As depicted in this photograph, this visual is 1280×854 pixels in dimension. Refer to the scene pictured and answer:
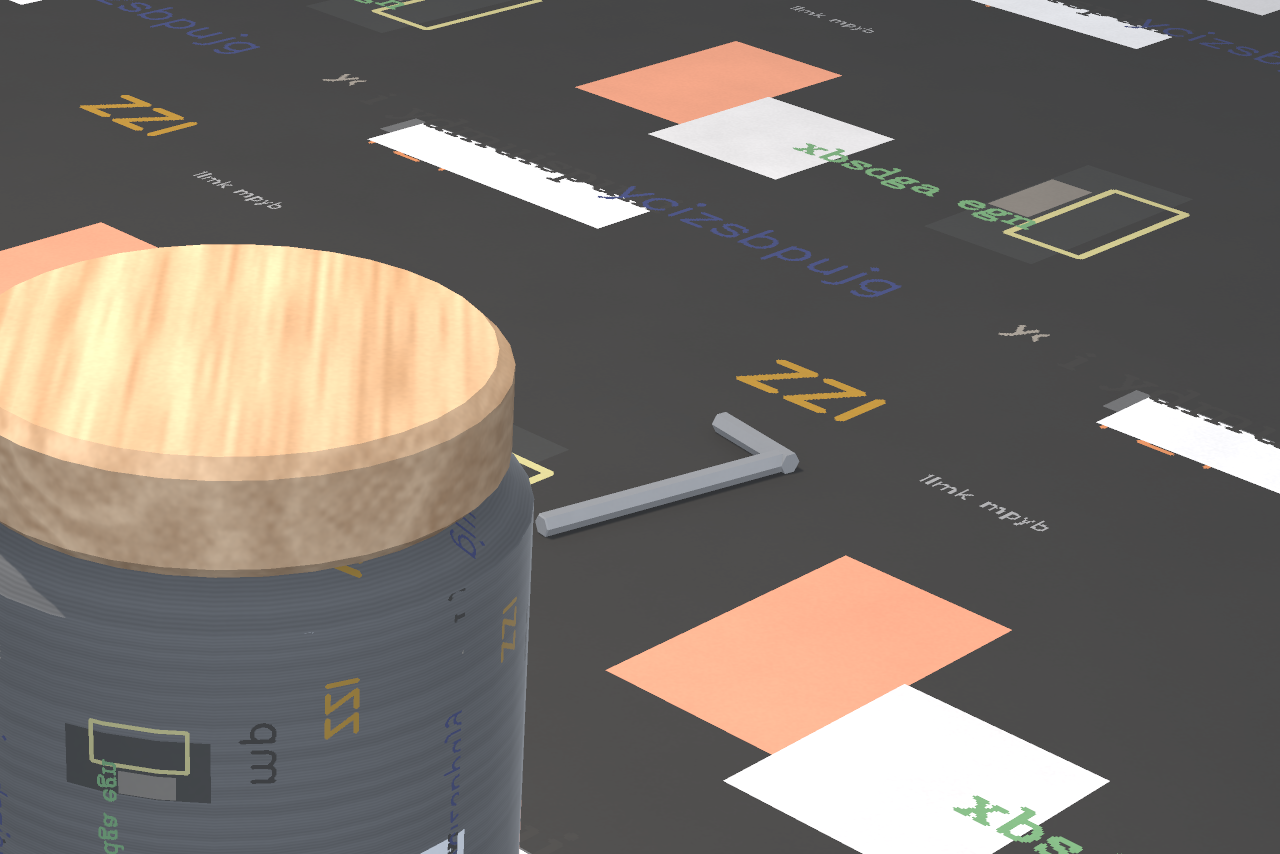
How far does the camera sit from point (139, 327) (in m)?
0.366

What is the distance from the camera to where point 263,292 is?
378 millimetres

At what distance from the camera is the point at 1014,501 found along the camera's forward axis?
0.590 metres

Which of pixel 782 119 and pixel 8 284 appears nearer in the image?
pixel 8 284

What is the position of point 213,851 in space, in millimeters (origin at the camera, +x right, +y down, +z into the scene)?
(-49, 49, 350)

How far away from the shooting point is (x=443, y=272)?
68.2 cm

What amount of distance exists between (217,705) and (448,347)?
2.09 inches

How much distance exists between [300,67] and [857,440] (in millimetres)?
257

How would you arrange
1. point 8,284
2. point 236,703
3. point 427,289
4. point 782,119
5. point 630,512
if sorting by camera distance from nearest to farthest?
point 236,703 < point 427,289 < point 630,512 < point 8,284 < point 782,119

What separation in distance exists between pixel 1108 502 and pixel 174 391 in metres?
0.283

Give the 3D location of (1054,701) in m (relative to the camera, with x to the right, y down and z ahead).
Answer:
(0.071, 0.047, 0.520)

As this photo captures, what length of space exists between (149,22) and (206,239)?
0.537 ft

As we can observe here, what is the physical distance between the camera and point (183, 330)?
36.6cm

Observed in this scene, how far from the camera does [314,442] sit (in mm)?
339

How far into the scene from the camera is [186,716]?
1.124 ft

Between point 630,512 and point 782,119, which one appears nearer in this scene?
point 630,512

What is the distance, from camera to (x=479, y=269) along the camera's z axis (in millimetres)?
685

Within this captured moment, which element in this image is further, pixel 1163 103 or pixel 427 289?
pixel 1163 103

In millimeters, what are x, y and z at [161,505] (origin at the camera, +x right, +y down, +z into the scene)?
(-53, 9, 335)

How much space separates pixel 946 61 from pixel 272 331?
19.73 inches

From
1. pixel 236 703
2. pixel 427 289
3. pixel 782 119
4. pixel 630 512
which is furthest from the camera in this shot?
pixel 782 119

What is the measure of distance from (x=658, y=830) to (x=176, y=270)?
13.9 centimetres

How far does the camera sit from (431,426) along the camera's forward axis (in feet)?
1.134
